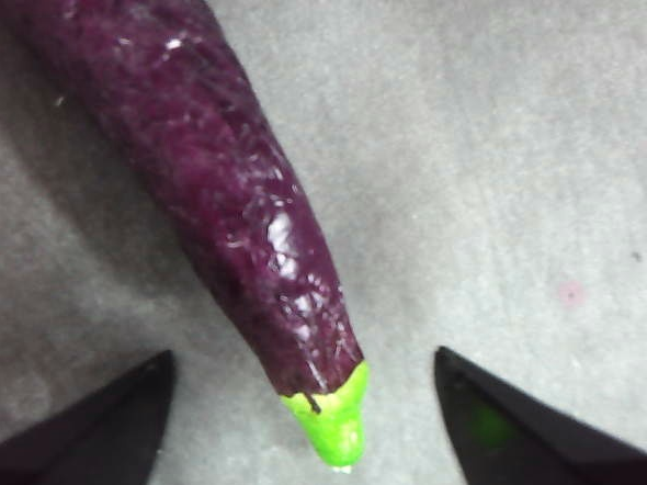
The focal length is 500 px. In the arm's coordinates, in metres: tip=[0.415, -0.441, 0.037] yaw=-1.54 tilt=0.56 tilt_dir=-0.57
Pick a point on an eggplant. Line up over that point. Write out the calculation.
Eggplant: at (220, 196)
Going straight down, the gripper lands at: (304, 364)
Error right in the image ≈ -0.026 m
Error up in the image ≈ 0.039 m
Image right, in the arm's axes = (cos(yaw), sin(yaw)) = (cos(-1.54), sin(-1.54)) = (0.031, -1.000)
Image up, in the arm's axes = (-sin(yaw), cos(yaw)) = (1.000, 0.031)
Move = error right * image right + error up * image up = -0.026 * (0.031, -1.000) + 0.039 * (1.000, 0.031) = (0.038, 0.027) m
Goal = tip + move = (0.415, -0.441) + (0.038, 0.027) = (0.453, -0.414) m
Distance to move = sqrt(0.038^2 + 0.027^2) = 0.047 m
Lined up before moving (within 0.02 m)? 0.047 >= 0.02, so no
